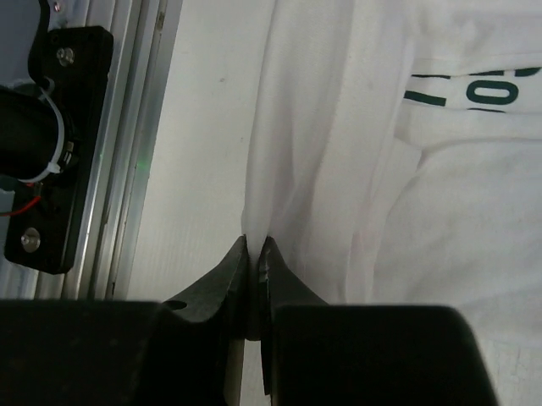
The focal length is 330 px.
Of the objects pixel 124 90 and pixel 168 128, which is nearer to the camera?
pixel 168 128

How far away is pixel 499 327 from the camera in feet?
0.513

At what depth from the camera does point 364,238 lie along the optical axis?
0.585ft

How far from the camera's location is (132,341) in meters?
0.032

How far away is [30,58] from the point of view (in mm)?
241

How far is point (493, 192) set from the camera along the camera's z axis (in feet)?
0.531

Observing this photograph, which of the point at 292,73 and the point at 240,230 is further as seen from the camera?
the point at 240,230

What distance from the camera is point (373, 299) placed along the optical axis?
175mm

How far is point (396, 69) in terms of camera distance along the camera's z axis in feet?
0.583

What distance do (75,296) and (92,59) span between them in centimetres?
18.6

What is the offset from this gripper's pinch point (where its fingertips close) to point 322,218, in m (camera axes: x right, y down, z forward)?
(0.034, -0.011, 0.029)

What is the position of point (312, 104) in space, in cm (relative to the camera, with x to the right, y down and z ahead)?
(2.2, -5.6, 18.0)

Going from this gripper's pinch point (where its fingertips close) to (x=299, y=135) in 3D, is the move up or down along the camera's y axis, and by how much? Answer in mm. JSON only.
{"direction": "up", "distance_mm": 54}

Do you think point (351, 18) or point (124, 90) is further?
point (124, 90)

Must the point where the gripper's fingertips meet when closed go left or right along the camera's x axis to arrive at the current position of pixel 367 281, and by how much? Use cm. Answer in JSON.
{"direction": "right", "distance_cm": 5.7}

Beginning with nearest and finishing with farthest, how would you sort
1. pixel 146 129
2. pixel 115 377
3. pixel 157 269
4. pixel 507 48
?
pixel 115 377 < pixel 507 48 < pixel 157 269 < pixel 146 129

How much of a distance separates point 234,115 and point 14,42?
0.838ft

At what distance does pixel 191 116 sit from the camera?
23.0 cm

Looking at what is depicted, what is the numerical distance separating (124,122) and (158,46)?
0.065m

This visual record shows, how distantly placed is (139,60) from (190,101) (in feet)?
0.245

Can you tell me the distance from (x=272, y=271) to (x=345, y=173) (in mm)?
97

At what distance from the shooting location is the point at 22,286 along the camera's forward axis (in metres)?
0.275

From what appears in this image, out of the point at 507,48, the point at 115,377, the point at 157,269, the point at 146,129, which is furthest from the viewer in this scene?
the point at 146,129

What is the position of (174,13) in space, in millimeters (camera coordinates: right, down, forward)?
(-74, -147, 249)

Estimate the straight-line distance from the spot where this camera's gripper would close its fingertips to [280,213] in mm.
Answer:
20

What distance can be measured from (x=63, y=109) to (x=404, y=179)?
0.833 feet

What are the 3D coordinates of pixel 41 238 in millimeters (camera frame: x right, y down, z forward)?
(-184, 25, 261)
